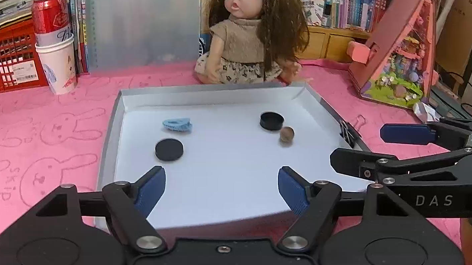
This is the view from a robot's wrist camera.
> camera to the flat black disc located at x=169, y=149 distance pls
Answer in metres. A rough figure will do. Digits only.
0.28
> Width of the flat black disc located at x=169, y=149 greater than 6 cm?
No.
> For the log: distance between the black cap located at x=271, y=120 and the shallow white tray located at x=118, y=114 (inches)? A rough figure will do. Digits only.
8
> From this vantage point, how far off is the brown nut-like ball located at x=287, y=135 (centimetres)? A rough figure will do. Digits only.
31
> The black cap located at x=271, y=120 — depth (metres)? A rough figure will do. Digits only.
0.34
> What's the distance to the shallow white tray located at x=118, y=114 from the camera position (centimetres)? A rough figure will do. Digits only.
31
